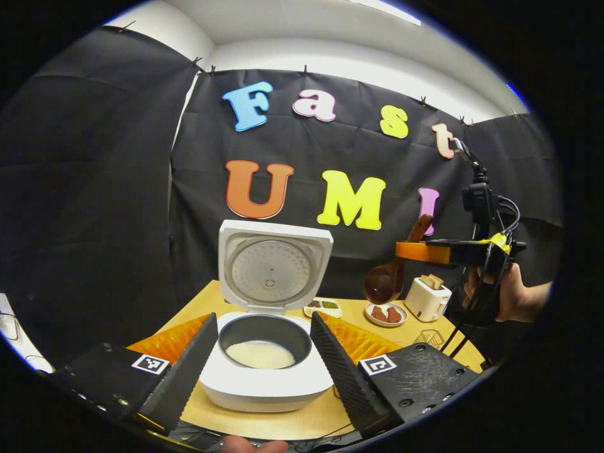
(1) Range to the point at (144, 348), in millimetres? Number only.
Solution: 63
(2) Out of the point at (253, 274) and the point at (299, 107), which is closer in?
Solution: point at (253, 274)
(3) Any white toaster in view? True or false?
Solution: true
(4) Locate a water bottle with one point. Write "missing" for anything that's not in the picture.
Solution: missing
